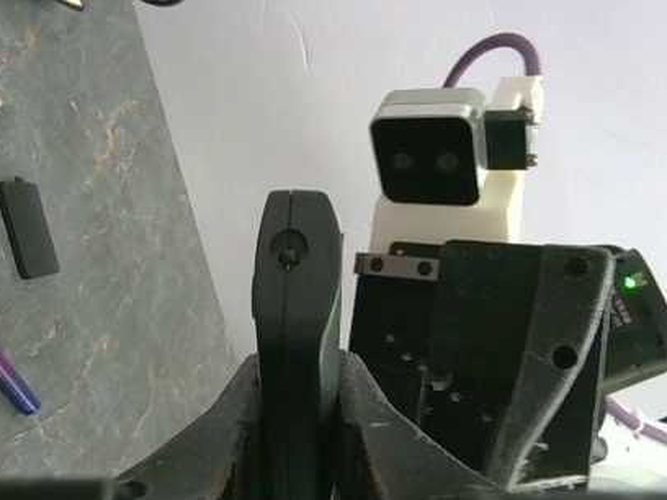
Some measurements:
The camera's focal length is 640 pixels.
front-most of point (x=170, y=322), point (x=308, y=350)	Point (x=308, y=350)
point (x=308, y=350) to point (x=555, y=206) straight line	72.3 cm
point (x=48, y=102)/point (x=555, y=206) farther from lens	Point (x=555, y=206)
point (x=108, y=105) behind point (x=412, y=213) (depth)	28.3 cm
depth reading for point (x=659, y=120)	74.1 cm
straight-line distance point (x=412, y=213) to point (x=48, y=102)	30.0 cm
